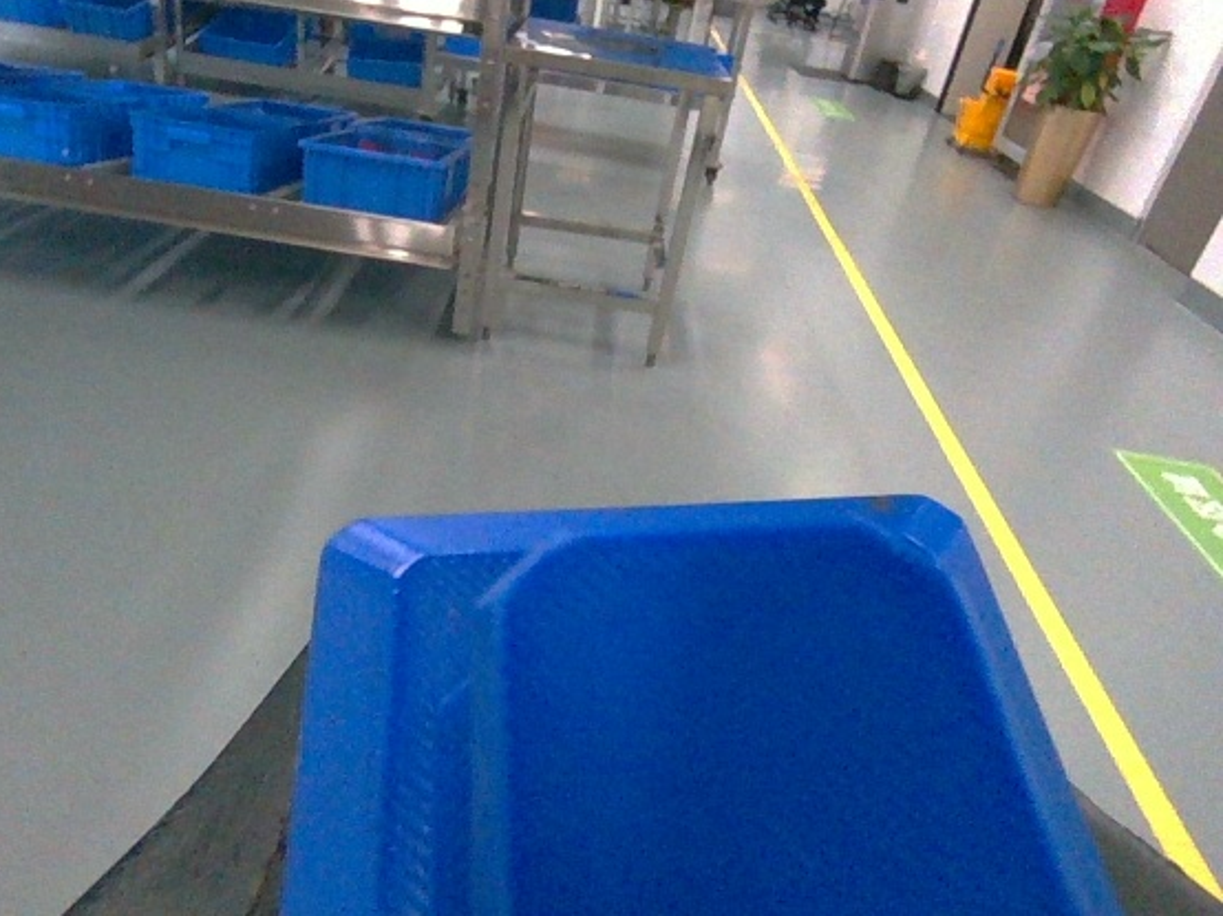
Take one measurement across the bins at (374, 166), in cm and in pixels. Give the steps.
True size ≈ 41.4 cm
Opposite edges: (304, 158), (466, 177)
Size in the image = √((466 - 304)² + (177 - 158)²) = 163 px
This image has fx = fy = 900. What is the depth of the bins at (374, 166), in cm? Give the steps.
Distance from the camera = focal length · true size / size in the image = 900 · 41.4 / 163 = 228.6 cm
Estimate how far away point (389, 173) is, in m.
2.128
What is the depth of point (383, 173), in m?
2.129
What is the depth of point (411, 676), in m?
0.063
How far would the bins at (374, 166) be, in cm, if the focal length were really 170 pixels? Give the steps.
Distance from the camera = focal length · true size / size in the image = 170 · 41.4 / 163 = 43.2 cm
